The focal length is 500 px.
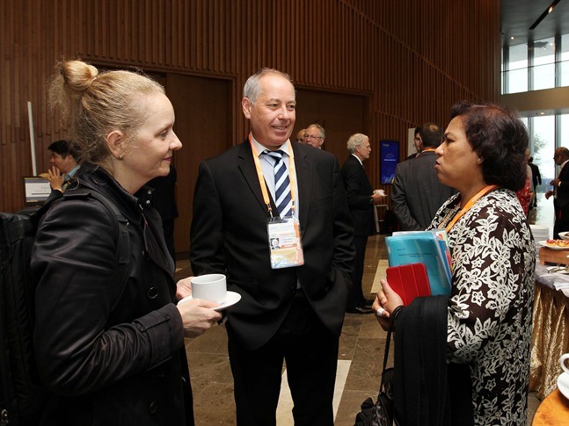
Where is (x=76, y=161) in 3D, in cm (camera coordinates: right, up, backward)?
(-60, 15, -144)

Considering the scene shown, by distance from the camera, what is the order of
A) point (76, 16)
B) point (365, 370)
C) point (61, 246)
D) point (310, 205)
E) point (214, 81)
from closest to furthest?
1. point (61, 246)
2. point (310, 205)
3. point (365, 370)
4. point (76, 16)
5. point (214, 81)

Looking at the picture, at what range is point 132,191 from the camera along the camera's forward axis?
4.45 ft

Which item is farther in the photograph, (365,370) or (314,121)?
(314,121)

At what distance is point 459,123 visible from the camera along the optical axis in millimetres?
1636

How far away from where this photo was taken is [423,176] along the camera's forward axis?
4030 mm

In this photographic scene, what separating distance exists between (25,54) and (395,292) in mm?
6262

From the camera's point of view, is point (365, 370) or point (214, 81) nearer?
point (365, 370)

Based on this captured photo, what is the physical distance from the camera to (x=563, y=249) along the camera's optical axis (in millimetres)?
2903

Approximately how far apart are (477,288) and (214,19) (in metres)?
7.19

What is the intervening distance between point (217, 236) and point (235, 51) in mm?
6380

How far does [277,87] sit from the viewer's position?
2123 millimetres

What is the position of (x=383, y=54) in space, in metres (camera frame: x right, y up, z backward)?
(2.05, 3.28, -10.33)

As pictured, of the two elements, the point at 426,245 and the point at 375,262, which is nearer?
the point at 426,245

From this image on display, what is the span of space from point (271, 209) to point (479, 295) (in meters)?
0.92

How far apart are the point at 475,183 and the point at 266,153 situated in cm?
90

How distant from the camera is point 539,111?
19507 mm

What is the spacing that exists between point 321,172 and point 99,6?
5.79m

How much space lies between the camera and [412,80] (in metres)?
11.2

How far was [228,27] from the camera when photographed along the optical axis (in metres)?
7.79

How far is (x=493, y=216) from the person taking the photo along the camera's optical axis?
4.75 feet

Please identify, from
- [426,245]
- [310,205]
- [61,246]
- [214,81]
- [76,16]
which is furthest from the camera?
[214,81]

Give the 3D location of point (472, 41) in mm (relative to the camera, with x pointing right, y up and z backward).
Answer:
(5306, 4836, -14112)
